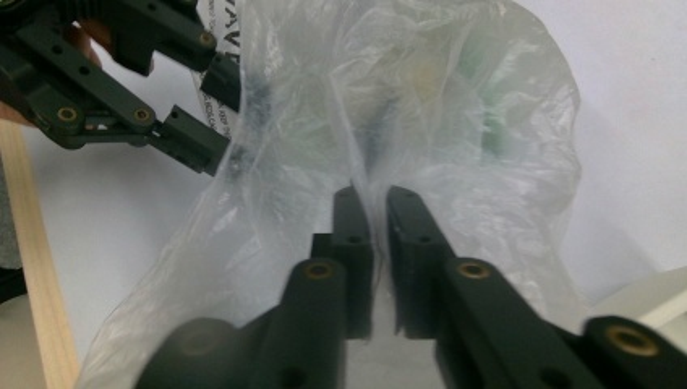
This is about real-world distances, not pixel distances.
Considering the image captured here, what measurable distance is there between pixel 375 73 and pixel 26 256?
264 millimetres

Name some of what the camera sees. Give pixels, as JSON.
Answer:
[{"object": "crumpled clear plastic bag", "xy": [422, 106]}]

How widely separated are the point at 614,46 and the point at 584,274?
0.521 ft

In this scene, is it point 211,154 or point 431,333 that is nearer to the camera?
point 431,333

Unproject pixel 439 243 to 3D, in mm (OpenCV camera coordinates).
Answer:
(22, 11, 78)

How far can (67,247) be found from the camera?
23.1 centimetres

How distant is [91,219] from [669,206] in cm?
35.9

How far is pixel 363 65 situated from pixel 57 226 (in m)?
0.231

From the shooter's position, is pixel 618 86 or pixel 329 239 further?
pixel 618 86

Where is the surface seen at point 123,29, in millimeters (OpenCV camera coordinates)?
(-101, -76, 161)

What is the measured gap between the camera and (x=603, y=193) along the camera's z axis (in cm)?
20.7

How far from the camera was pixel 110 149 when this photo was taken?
251 millimetres

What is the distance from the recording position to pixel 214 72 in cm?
16.6

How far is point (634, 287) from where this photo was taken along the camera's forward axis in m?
0.176

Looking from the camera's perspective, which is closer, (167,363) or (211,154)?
(167,363)

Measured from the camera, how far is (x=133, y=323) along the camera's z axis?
0.196m

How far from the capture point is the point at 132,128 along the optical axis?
0.139 metres

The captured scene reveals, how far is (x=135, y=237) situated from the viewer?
8.91 inches
